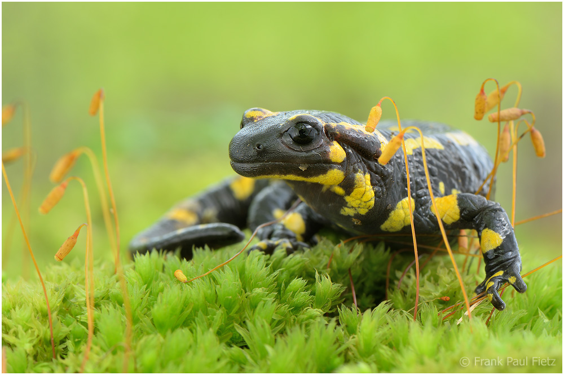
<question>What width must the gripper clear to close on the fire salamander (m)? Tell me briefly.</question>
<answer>0.022 m, roughly.</answer>
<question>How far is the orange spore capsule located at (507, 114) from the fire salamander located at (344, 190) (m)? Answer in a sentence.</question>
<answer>I'd say 0.031 m.</answer>
